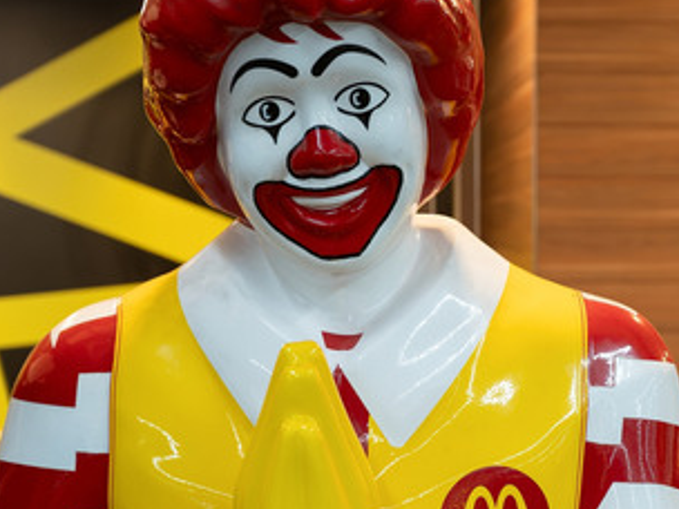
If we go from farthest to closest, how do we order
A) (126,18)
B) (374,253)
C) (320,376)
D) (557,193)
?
(126,18), (557,193), (374,253), (320,376)

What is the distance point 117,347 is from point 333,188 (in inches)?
9.8

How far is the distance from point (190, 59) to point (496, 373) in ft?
1.21

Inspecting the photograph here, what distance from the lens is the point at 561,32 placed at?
4.20m

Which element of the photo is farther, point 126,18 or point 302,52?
point 126,18

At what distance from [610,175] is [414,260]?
9.98ft

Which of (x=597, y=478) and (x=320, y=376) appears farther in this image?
(x=597, y=478)

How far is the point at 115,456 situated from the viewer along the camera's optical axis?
125 cm

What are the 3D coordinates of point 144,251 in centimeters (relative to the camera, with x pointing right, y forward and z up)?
(-82, 619, 1)

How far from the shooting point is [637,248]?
4.23m

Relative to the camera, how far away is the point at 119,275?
6.20m

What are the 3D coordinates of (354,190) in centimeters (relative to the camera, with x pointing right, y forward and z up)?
(1, 120, 5)

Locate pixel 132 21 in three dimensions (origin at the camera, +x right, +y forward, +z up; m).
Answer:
(-0.87, 6.22, 0.98)

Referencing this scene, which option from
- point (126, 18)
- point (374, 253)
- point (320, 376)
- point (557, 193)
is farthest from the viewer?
point (126, 18)

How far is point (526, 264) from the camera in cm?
451

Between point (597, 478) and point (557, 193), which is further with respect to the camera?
point (557, 193)

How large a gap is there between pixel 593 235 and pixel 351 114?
10.2 feet

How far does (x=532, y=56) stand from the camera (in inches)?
167

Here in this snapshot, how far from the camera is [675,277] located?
13.9 feet

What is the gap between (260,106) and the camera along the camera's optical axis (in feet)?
3.97

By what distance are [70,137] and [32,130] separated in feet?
0.51

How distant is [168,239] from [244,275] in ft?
16.2

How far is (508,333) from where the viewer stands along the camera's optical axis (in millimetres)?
1259
